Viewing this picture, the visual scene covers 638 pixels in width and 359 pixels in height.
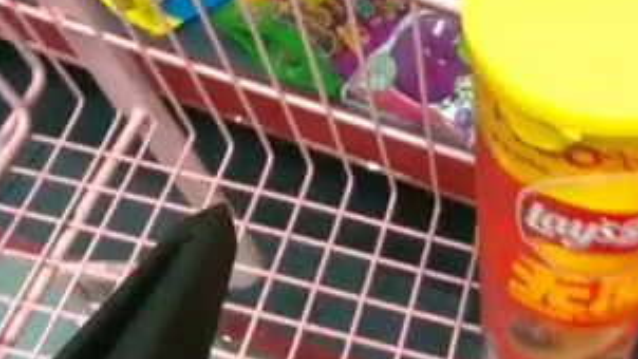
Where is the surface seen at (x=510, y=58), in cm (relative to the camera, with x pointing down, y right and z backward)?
(-2.6, 4.1, -14.4)

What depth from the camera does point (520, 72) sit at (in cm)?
14.2

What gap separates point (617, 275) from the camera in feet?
0.587

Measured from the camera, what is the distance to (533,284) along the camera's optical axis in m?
0.194

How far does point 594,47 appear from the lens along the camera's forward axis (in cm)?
14.1

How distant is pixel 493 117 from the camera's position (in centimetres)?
15.6

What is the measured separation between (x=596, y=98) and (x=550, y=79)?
1.0 cm

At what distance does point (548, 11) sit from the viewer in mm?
148

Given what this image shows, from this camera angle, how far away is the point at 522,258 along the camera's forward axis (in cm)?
18.8

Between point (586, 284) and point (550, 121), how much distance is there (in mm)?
66

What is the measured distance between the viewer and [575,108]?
0.442ft

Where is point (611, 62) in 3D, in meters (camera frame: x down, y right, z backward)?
(-0.025, 0.061, -0.138)

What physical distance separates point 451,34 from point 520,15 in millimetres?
387

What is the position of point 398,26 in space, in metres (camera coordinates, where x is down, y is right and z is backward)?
(-0.118, 0.064, -0.545)

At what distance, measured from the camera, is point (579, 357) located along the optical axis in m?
0.223
